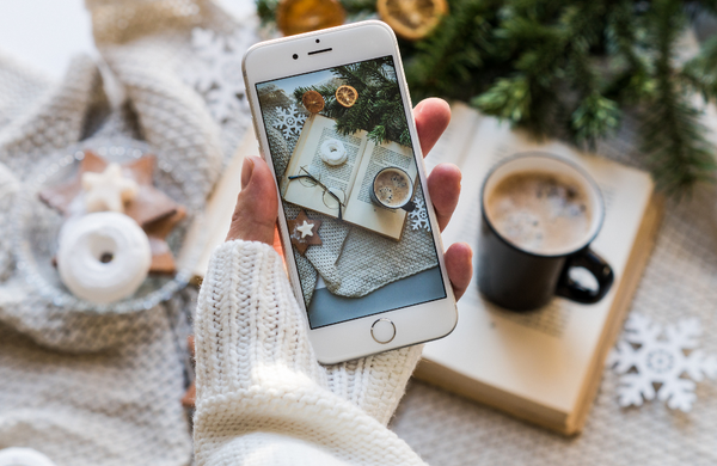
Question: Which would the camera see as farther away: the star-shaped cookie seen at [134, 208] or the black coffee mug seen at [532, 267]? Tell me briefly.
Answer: I'd go with the star-shaped cookie.

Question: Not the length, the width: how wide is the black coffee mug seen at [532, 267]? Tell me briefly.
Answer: 8.6cm wide.

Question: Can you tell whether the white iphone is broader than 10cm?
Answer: No

